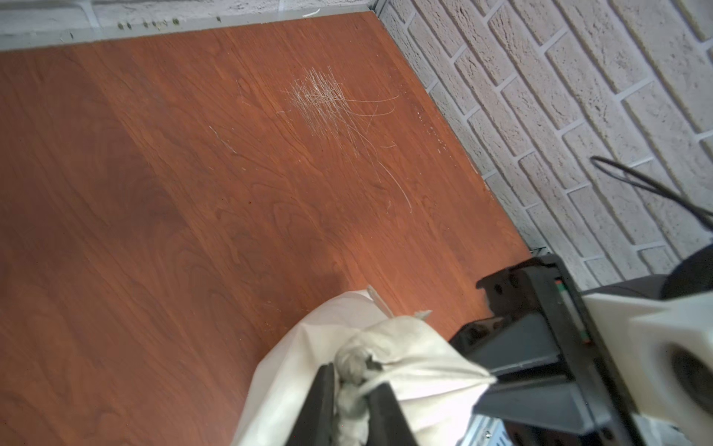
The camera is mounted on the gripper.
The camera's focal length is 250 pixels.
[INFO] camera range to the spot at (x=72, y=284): 26.4 centimeters
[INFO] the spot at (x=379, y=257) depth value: 43.0 centimeters
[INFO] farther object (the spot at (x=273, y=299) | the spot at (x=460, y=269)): the spot at (x=460, y=269)
